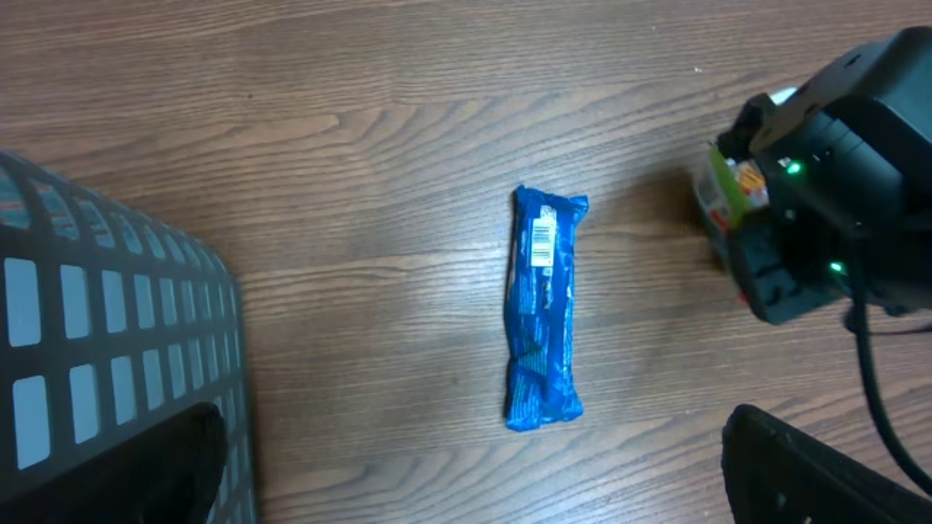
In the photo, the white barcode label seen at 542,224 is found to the right of the gripper.
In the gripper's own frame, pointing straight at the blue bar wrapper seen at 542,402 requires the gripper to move down.
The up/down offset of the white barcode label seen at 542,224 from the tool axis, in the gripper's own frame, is 0.063 metres down.
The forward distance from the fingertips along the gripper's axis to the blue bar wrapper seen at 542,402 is 0.212 metres.
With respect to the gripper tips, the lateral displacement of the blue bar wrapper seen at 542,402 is 0.058 metres to the right.
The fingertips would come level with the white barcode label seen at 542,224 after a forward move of 0.275 metres.
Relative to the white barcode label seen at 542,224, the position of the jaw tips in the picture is lower.
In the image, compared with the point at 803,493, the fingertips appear higher.
